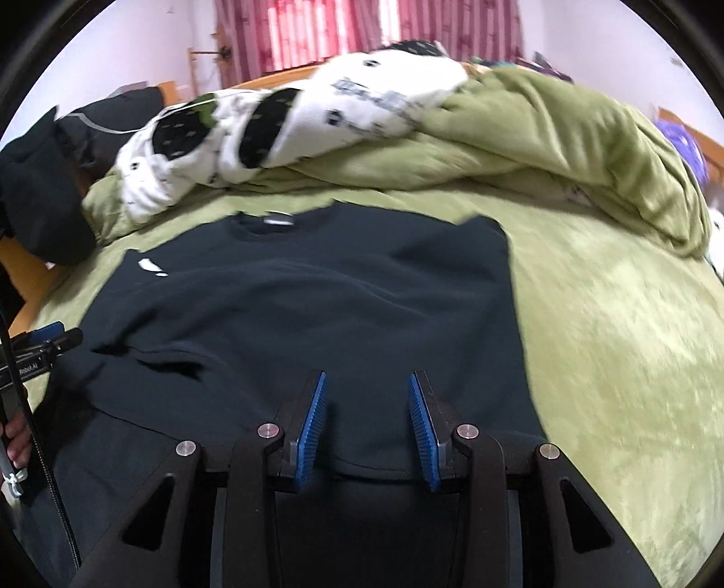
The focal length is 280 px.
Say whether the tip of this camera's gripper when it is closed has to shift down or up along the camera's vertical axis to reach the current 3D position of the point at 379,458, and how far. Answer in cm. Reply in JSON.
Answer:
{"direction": "down", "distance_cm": 4.4}

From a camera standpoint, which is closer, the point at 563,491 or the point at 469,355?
the point at 563,491

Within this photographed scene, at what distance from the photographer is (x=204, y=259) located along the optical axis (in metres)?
0.31

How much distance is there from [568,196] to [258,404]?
22.75 inches

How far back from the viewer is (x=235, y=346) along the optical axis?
192 millimetres

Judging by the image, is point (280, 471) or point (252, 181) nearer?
point (280, 471)

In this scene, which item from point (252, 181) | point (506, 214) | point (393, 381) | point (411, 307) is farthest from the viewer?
point (252, 181)

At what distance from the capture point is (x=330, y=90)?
31.7 cm

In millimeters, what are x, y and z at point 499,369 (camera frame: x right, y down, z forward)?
(91, 42, 175)

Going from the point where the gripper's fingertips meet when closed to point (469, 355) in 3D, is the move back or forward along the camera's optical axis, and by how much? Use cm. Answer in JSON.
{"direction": "forward", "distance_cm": 5.0}

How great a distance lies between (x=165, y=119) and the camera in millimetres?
343

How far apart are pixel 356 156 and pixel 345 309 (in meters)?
0.31

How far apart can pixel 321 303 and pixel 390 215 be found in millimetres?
190

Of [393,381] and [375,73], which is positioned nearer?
[393,381]

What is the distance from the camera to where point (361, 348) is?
17.9 centimetres

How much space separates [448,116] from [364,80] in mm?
139

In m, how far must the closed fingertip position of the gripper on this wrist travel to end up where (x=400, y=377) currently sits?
0.04

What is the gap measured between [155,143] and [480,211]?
60.0 centimetres

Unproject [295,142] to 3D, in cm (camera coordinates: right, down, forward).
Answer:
(-11.1, -25.6, 36.6)

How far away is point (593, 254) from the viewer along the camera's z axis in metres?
0.28

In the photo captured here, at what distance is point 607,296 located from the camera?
23.0 centimetres

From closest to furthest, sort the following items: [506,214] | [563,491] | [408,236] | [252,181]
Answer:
[563,491] → [408,236] → [506,214] → [252,181]

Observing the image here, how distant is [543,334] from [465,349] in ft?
0.29

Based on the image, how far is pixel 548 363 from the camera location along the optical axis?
186 mm

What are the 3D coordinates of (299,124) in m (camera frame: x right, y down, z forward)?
(-0.101, -0.271, 0.337)

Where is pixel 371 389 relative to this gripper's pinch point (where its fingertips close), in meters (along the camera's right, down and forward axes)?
(0.001, 0.011, 0.030)

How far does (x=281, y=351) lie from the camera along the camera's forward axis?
0.18 metres
